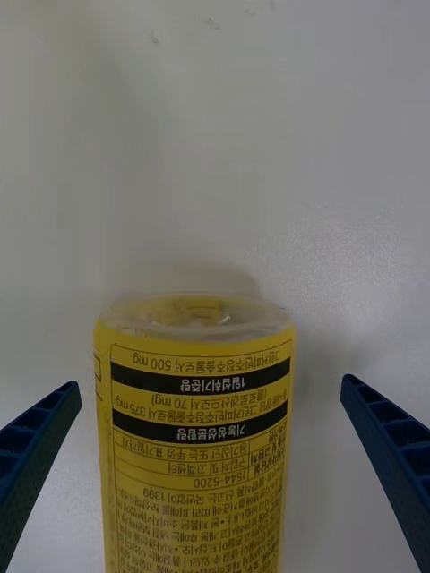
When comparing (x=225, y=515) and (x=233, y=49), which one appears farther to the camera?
(x=233, y=49)

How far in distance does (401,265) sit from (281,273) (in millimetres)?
46

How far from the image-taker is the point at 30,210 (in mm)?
144

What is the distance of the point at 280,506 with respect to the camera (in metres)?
0.11

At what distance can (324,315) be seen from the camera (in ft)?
0.46

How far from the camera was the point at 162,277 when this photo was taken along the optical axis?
14.4 centimetres

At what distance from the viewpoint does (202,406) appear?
0.09m

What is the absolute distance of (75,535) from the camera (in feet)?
0.54

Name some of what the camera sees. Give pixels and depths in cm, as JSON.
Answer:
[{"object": "bottle", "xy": [195, 448], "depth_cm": 8.9}]

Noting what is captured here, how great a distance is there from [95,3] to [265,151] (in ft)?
0.28

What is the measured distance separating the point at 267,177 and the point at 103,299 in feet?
0.27

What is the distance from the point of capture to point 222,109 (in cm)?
13.4

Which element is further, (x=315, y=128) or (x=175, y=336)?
(x=315, y=128)

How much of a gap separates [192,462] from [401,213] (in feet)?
0.38

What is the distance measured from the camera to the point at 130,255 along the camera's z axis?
14.4cm

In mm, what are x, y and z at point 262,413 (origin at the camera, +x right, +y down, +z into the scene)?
(13, 33, 94)

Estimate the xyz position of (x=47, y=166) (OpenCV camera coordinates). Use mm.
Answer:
(-67, -49, 141)
